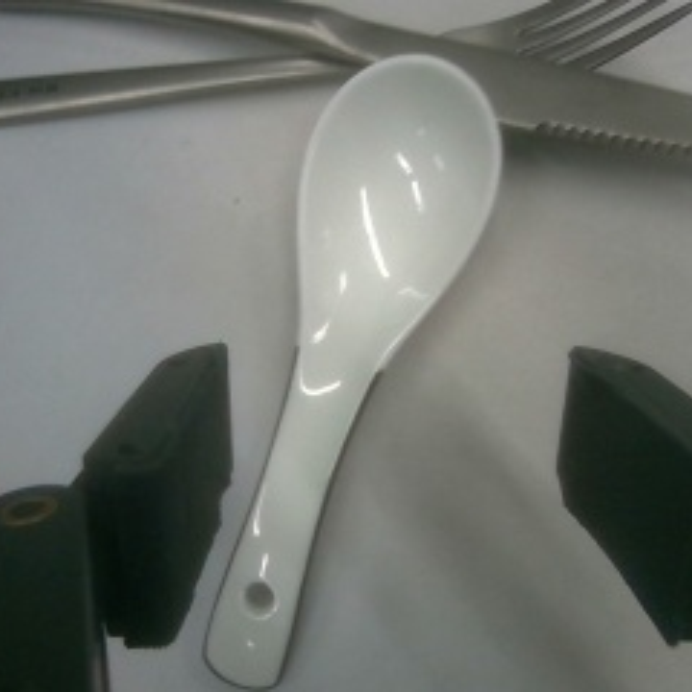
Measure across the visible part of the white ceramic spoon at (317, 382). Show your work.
True span ≈ 13.3 cm
Endpoints: (207, 658), (446, 61)
Span in pixels = √((446 − 207)² + (658 − 61)²) = 643 px
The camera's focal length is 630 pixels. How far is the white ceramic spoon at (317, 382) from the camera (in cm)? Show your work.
Depth = focal length × true span ÷ span in pixels = 630 × 13.3 ÷ 643 = 13.0 cm
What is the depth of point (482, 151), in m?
0.132
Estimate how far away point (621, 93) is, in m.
0.137
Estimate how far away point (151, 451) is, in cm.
7.1
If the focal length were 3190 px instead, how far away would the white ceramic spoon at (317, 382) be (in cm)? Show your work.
Depth = focal length × true span ÷ span in pixels = 3190 × 13.3 ÷ 643 = 66.0 cm
